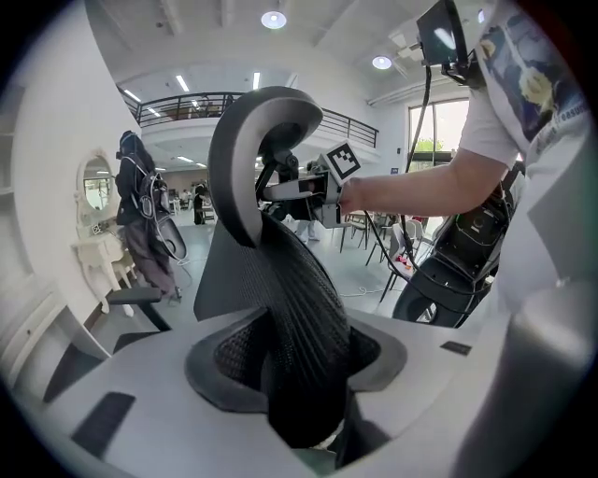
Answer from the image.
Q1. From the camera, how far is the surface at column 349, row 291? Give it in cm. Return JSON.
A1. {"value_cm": 149.0}

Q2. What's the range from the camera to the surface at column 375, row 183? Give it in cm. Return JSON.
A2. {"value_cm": 25.1}

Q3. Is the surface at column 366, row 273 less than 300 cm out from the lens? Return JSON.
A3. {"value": true}

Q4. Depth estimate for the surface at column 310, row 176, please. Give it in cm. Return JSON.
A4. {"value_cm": 24.2}

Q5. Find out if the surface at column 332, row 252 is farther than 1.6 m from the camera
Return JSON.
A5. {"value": true}

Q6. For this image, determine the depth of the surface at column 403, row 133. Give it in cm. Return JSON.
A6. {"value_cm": 325.0}

